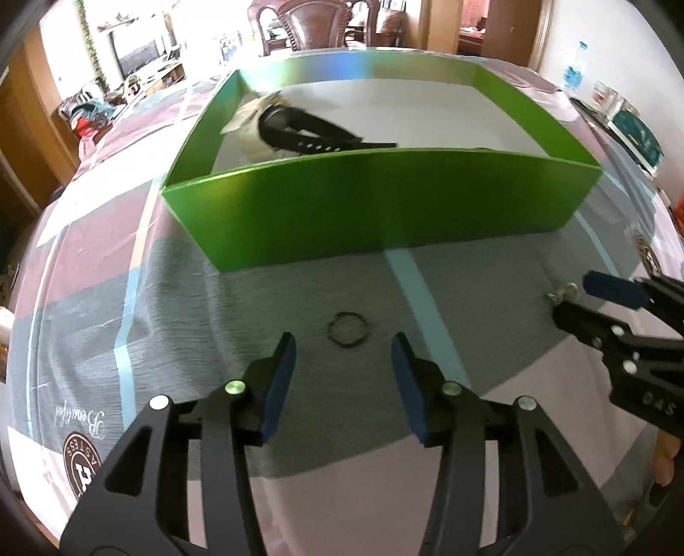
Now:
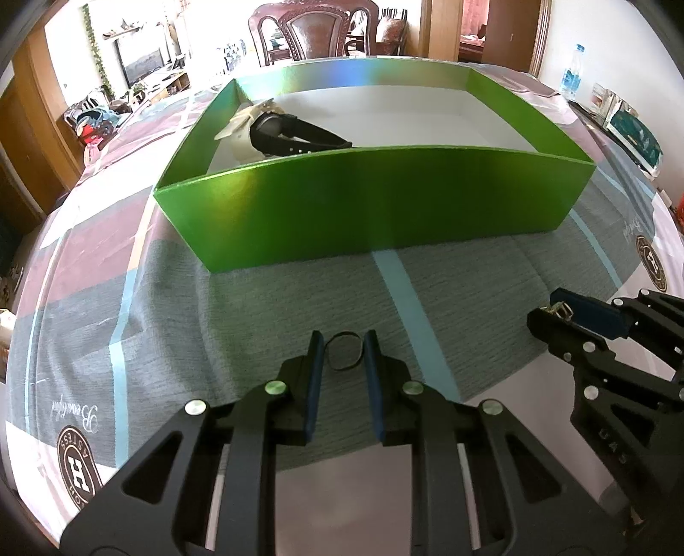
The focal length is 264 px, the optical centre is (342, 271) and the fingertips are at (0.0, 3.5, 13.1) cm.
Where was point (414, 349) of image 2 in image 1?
[428, 344]
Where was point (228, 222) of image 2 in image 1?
[237, 220]
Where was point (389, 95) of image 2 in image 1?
[394, 89]
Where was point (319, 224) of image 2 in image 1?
[334, 223]
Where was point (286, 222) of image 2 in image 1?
[301, 221]
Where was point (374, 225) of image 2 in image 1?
[385, 224]
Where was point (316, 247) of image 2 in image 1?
[329, 246]
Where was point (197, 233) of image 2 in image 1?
[206, 231]
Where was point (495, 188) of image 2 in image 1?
[508, 190]
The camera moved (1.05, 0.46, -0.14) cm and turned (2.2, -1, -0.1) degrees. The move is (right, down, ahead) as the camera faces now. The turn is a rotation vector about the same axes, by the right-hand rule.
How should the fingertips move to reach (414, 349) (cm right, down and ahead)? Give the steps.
Match in image 1: (428, 344)
Lens distortion: too large to triangulate
Depth: about 12.8 cm
Right of the camera: about 3.7 cm
Down from the camera: about 4.0 cm
Offset = (right, down, depth) - fingertips = (3.7, 4.0, 12.8) - (0.0, 3.5, 13.1) = (3.7, 0.5, -0.3) cm
Between the fingers? maybe
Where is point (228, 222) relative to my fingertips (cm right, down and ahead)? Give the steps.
Match in image 1: (237, 220)
Lens distortion: too large to triangulate
Depth: about 12.2 cm
Right of the camera: about -5.7 cm
Down from the camera: about -2.5 cm
Offset = (right, down, depth) - fingertips = (-5.7, -2.5, 12.2) - (0.0, 3.5, 13.1) = (-5.7, -6.0, -0.9) cm
Between the fingers? no
